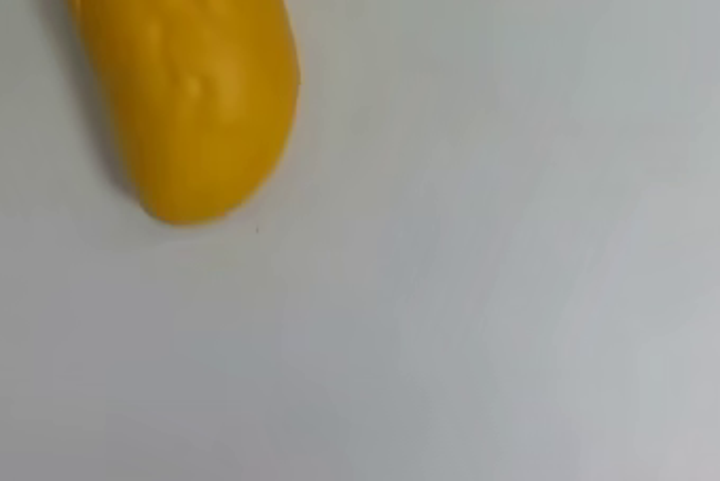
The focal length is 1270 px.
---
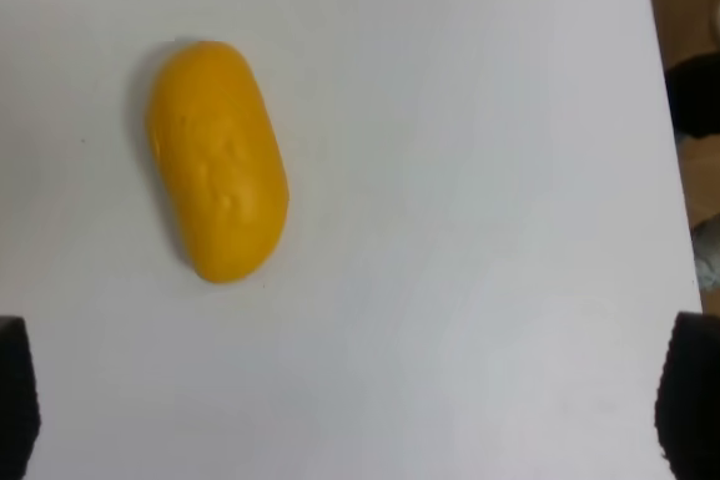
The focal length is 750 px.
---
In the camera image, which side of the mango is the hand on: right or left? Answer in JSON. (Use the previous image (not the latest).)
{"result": "right"}
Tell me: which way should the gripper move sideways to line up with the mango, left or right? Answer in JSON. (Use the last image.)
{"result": "left"}
